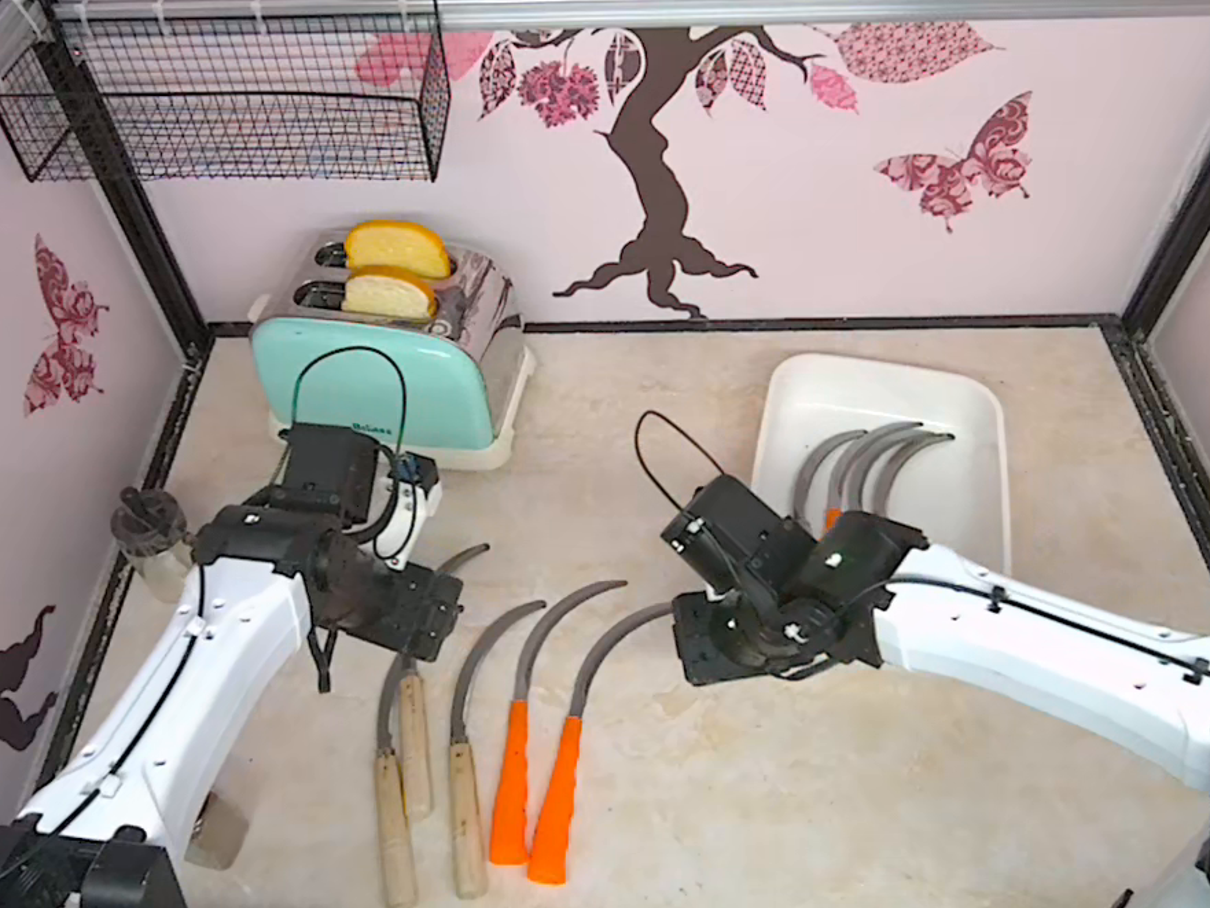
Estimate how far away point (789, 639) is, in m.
0.581
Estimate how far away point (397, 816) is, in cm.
84.4
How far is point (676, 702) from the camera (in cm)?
93.1
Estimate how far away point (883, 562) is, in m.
0.579
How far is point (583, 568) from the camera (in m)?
1.024
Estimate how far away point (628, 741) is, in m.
0.905
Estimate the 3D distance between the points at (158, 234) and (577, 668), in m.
0.692
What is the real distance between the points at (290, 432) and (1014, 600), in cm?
46.8
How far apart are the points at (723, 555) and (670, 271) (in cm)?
64.2
